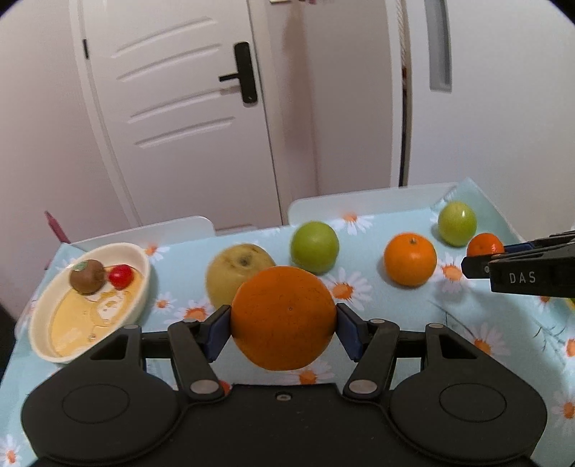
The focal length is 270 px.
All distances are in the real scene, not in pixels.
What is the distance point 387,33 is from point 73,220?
116.5cm

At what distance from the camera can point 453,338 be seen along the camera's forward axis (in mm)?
79

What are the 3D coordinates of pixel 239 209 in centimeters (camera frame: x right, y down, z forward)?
(-22.5, -19.3, 131.9)

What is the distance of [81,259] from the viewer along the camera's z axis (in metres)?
0.317

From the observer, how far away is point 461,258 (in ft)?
0.900

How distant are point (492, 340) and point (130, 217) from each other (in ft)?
4.951

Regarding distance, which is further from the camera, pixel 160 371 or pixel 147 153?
pixel 147 153

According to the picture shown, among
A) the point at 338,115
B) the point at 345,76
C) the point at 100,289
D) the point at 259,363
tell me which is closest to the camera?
the point at 259,363

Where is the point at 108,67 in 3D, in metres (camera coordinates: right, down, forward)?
(-0.786, -0.809, 0.792)

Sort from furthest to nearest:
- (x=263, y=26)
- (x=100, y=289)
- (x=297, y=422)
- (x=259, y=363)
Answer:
(x=263, y=26) > (x=100, y=289) > (x=259, y=363) > (x=297, y=422)

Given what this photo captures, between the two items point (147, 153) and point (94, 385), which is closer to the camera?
point (94, 385)

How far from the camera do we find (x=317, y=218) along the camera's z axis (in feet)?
1.176

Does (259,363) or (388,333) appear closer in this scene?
(388,333)

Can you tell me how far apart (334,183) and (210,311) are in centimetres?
74.2

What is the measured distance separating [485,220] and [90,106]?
1453 mm

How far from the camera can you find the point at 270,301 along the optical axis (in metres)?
0.125

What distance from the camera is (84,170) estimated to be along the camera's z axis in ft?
2.981

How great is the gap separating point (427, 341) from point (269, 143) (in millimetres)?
1159

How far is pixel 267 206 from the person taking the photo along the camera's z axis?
4.334ft

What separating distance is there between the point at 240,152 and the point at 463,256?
1053 millimetres

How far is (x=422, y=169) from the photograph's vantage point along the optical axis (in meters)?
0.403

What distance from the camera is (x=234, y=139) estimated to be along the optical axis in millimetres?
1095

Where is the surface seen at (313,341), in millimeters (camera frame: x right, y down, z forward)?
(14, 45, 124)
